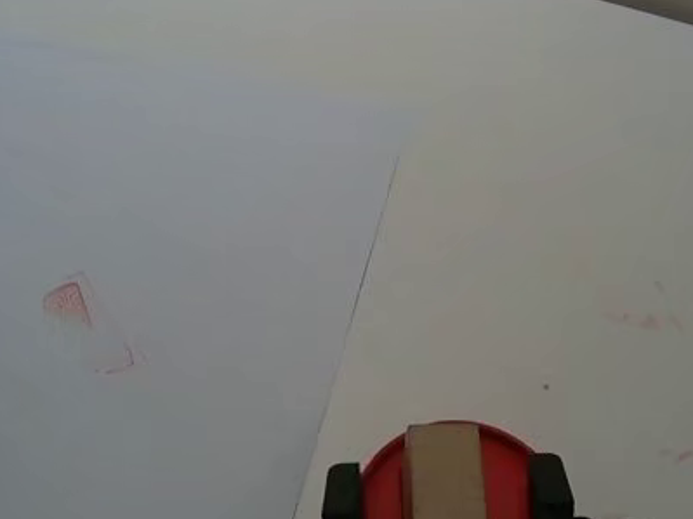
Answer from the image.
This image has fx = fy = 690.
Q1. Could you estimate how far the point at column 435, row 252 is from the camera? Use a full sentence.
A1. Looking through the camera, the point at column 435, row 252 is about 24.6 centimeters away.

Q2. How far off is the point at column 39, row 186 from whoever took this picture? Use a full sentence.
A2. The point at column 39, row 186 appears at a camera distance of 25.8 centimeters.

Q3. does the camera sit more than 30 centimeters from the point at column 70, row 396
A3. no

Q4. Depth reading at the point at column 374, row 446? Use a full sentence.
A4. From the viewpoint of this photo, the point at column 374, row 446 is 20.9 centimeters away.

Q5. If I'm looking through this camera, how far away is the point at column 396, row 106? Use a full sentence.
A5. The camera sees the point at column 396, row 106 at a depth of 28.2 centimeters.

